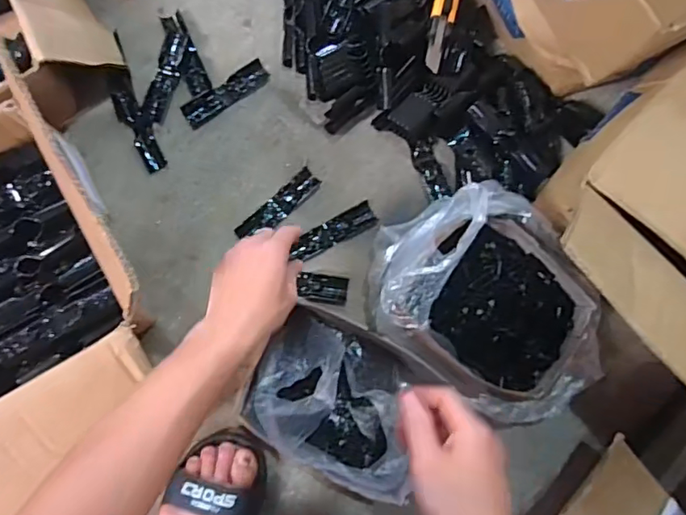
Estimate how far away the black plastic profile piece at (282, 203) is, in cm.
70.8
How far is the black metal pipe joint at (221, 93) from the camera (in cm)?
74.5
